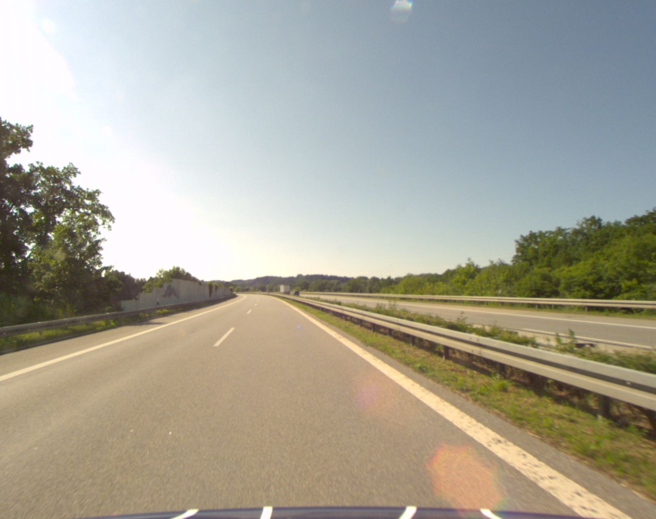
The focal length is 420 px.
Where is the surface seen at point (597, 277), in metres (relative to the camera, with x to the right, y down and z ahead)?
(15.53, 1.21, 27.81)

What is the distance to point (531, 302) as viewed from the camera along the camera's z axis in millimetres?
28377

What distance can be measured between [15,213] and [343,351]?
160 feet

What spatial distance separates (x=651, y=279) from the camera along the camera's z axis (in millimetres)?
25491

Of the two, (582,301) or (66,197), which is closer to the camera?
(582,301)

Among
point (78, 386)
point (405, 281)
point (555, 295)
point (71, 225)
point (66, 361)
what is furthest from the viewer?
point (405, 281)

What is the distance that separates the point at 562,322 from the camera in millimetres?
20541

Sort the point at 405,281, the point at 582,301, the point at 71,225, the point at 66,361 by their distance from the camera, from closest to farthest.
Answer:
the point at 66,361, the point at 71,225, the point at 582,301, the point at 405,281

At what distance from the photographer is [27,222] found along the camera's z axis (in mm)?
45952

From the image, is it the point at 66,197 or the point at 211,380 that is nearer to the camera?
the point at 211,380

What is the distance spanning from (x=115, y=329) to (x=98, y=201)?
38269mm

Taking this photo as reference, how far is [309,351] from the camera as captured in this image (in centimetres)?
1121

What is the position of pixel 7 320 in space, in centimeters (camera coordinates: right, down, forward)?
(-1382, 257, 1615)

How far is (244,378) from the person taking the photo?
308 inches

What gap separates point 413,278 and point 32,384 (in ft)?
200

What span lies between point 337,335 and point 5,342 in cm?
1095

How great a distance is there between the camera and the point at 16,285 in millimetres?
39982

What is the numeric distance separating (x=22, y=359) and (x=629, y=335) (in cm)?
1883

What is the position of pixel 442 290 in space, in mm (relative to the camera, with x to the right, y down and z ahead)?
(12924, 3854, 52881)

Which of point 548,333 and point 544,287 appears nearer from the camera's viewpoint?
point 548,333

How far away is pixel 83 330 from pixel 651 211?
9202 centimetres

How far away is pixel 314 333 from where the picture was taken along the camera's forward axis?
52.2ft

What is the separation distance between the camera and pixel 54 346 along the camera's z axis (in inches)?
518
